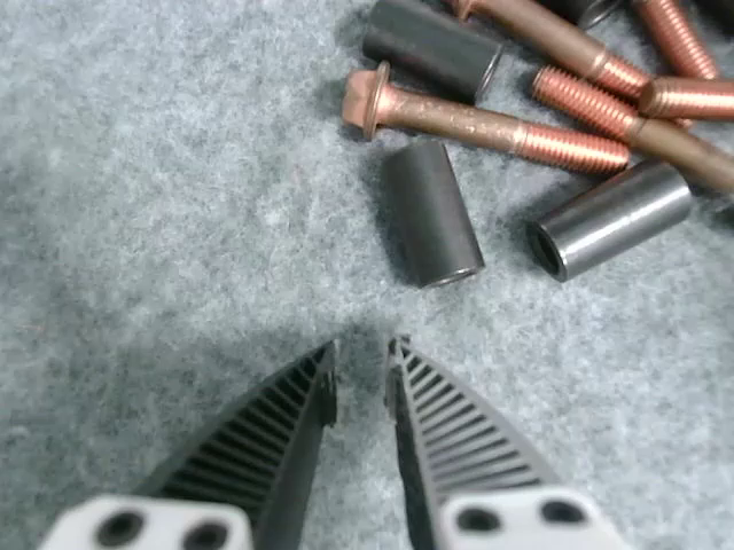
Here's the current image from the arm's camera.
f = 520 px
the dark sleeve at 431,211 width across ... 2 cm
the dark sleeve at 431,211 major axis length ... 3 cm
line length the dark sleeve at 431,211 to the copper bolt at 483,123 ... 3 cm
